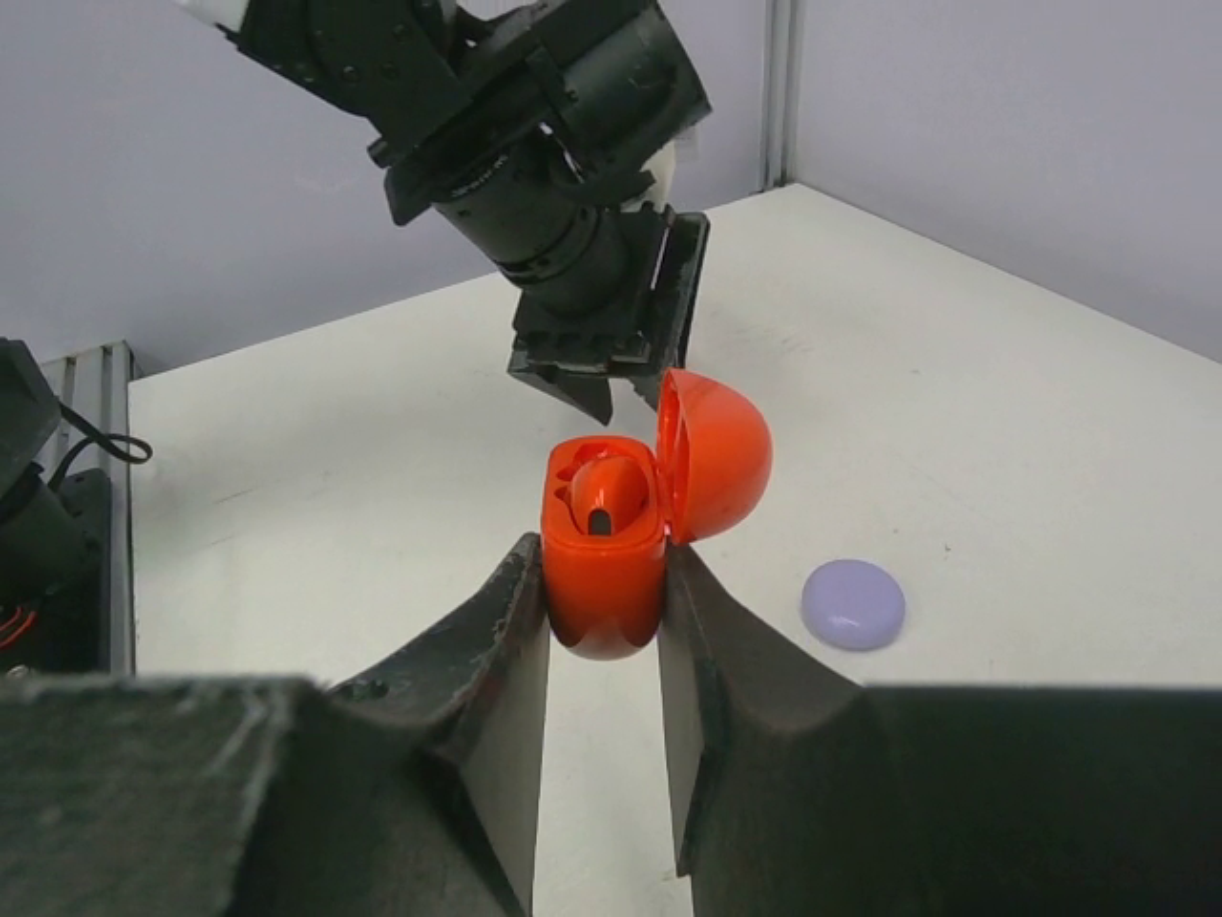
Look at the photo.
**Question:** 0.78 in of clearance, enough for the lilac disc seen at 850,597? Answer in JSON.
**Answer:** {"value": false}

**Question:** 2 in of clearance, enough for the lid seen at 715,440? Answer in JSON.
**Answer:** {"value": true}

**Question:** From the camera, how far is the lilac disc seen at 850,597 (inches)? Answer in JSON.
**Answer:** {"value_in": 14.3}

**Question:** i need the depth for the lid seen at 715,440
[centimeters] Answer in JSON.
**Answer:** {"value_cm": 11.4}

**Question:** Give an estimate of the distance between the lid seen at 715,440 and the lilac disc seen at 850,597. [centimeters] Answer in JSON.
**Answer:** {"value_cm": 27.7}

